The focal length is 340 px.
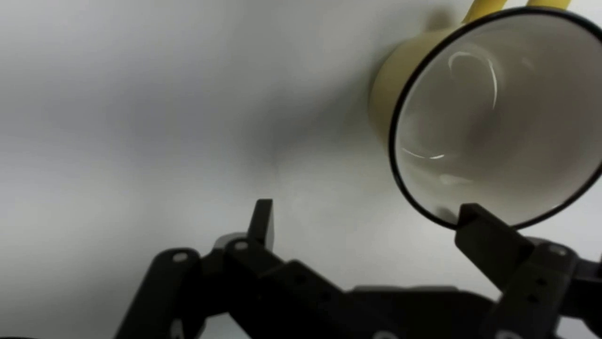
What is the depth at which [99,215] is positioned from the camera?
0.24 metres

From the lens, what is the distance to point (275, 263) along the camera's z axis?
0.347ft

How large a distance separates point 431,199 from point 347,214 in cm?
8.2

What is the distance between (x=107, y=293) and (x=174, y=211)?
9.5 cm

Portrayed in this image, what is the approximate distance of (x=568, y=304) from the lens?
0.11 m

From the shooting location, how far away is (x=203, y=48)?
20.0cm

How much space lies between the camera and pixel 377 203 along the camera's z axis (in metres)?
0.24

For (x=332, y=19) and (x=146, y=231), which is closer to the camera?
(x=332, y=19)

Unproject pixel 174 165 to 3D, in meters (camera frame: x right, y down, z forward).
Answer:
(-0.085, -0.004, 0.228)

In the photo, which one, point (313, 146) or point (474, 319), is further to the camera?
point (313, 146)

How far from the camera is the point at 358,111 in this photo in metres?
0.21

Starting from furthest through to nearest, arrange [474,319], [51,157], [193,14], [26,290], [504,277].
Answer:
[26,290] > [51,157] > [193,14] > [504,277] > [474,319]

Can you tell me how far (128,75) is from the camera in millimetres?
206

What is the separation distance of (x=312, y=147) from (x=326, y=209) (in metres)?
0.05

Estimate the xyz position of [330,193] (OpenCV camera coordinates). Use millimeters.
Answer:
(19, 15, 234)

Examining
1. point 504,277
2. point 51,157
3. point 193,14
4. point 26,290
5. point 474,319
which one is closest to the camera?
point 474,319

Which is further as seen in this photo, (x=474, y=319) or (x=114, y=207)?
(x=114, y=207)

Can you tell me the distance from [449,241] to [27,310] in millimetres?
331

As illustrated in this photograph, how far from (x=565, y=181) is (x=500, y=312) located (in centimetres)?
11.2

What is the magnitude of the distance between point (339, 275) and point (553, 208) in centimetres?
14.8

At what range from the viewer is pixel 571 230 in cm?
24.2

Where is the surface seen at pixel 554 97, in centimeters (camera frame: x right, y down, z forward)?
(12.0, -3.5, 16.5)

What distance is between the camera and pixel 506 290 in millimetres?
88
